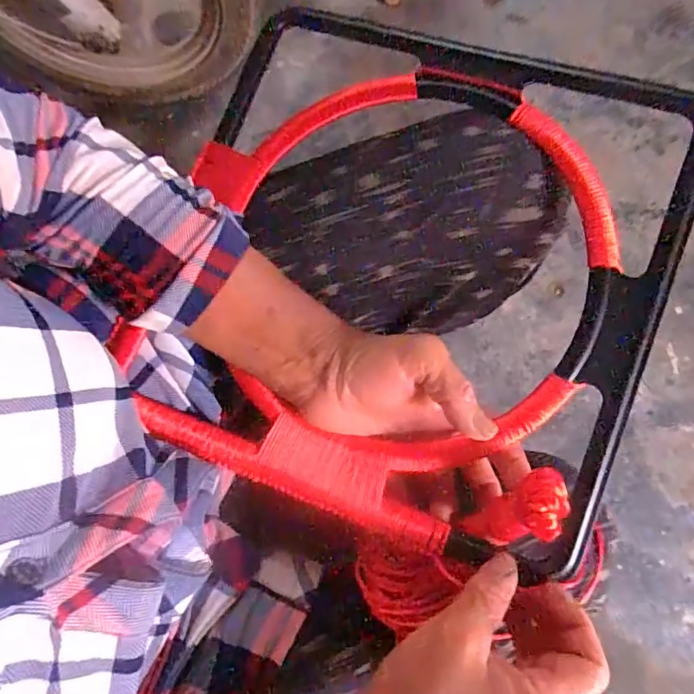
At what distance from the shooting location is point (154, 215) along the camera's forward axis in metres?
0.30

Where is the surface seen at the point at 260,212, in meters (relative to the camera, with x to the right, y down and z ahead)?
(-0.060, -0.094, 0.357)

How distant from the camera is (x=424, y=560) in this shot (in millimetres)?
319

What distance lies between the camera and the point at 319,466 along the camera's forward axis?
1.088ft

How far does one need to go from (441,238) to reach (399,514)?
0.18 meters

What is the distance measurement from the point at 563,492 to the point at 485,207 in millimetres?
182

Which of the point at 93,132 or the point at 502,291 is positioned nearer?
the point at 93,132

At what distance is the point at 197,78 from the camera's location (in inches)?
32.63

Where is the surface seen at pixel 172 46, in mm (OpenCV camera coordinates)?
(-270, -468, 792)

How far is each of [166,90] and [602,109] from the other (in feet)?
2.29

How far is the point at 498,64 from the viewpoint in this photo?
34.6cm

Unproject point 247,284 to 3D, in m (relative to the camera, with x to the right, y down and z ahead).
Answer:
(-0.059, -0.037, 0.305)

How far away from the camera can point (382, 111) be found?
36.7 cm

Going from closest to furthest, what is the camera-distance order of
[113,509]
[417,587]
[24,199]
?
[113,509] → [24,199] → [417,587]

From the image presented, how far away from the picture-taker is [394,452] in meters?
0.33

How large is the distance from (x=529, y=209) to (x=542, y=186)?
0.058 feet

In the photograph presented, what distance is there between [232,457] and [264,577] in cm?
8.2

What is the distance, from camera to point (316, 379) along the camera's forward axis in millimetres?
311

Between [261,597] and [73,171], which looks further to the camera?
[261,597]

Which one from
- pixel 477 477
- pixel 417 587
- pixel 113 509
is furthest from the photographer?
pixel 477 477

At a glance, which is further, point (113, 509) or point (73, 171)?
point (73, 171)

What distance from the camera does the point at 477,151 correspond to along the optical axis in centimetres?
33.7

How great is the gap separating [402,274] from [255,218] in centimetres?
10.9
